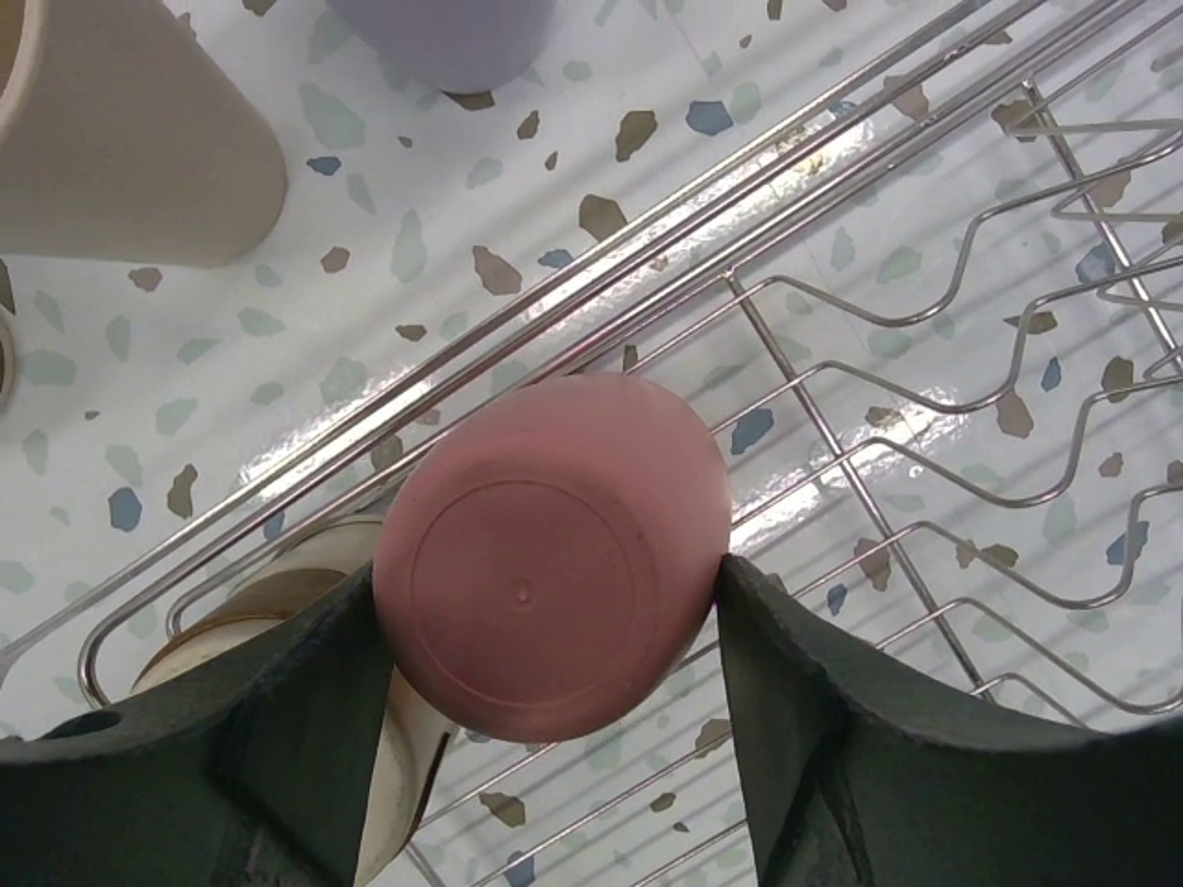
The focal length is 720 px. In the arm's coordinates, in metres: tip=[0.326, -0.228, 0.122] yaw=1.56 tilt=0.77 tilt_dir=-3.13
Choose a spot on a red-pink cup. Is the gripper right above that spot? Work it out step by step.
Red-pink cup: pixel (551, 546)
Where the gripper would land: (563, 568)
Error right in the picture ≈ 0.000 m
Error up in the picture ≈ 0.012 m
Picture right, in the arm's axes = (cos(yaw), sin(yaw)) = (cos(1.56), sin(1.56)) = (0.011, 1.000)
Picture up, in the arm's axes = (-sin(yaw), cos(yaw)) = (-1.000, 0.011)
Move = error right · picture right + error up · picture up = 0.000 · (0.011, 1.000) + 0.012 · (-1.000, 0.011) = (-0.012, 0.000) m
New position = tip + move = (0.326, -0.228) + (-0.012, 0.000) = (0.314, -0.228) m
Distance to move = √((-0.012)² + 0.000²) = 0.012 m
Lined up (within 0.02 m)? 0.012 < 0.02, so yes
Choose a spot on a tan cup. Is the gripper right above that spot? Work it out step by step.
Tan cup: pixel (137, 157)
Where the gripper would land: (563, 568)
Error right in the picture ≈ -0.094 m
Error up in the picture ≈ 0.087 m
Picture right, in the arm's axes = (cos(yaw), sin(yaw)) = (cos(1.56), sin(1.56)) = (0.011, 1.000)
Picture up, in the arm's axes = (-sin(yaw), cos(yaw)) = (-1.000, 0.011)
Move = error right · picture right + error up · picture up = -0.094 · (0.011, 1.000) + 0.087 · (-1.000, 0.011) = (-0.088, -0.093) m
New position = tip + move = (0.326, -0.228) + (-0.088, -0.093) = (0.238, -0.321) m
Distance to move = √((-0.088)² + (-0.093)²) = 0.128 m
Lined up (within 0.02 m)? 0.128 ≥ 0.02, so no
